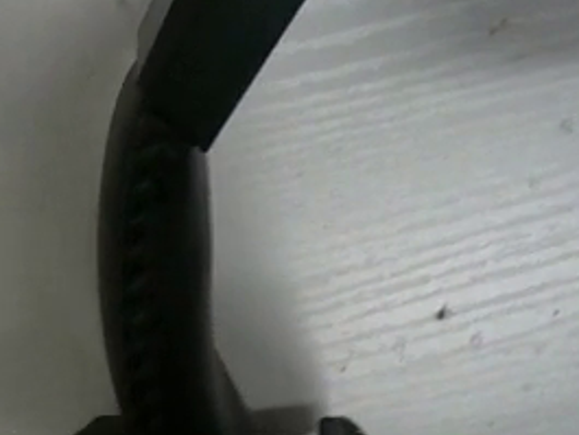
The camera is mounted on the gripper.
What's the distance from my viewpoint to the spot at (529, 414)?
About 16.4 centimeters.

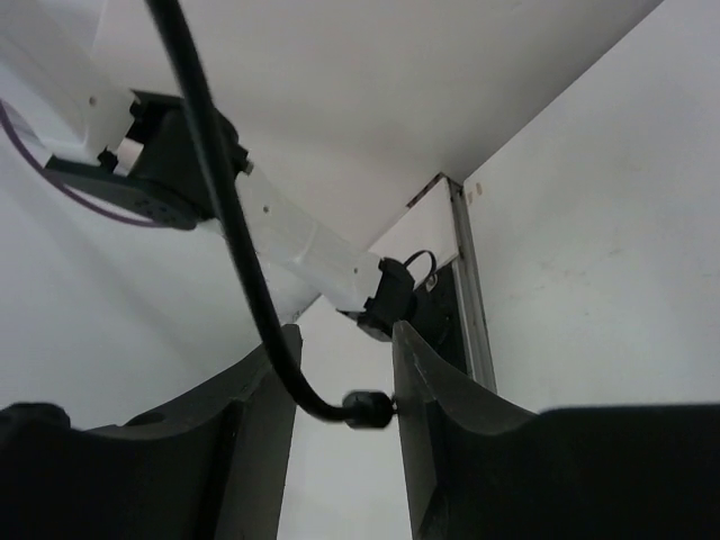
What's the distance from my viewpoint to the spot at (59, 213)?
About 89.4 centimeters.

